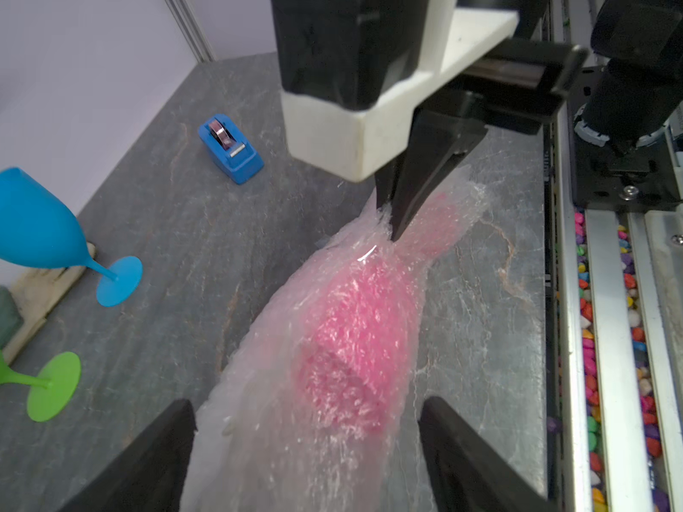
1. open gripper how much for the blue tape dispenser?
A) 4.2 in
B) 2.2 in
B
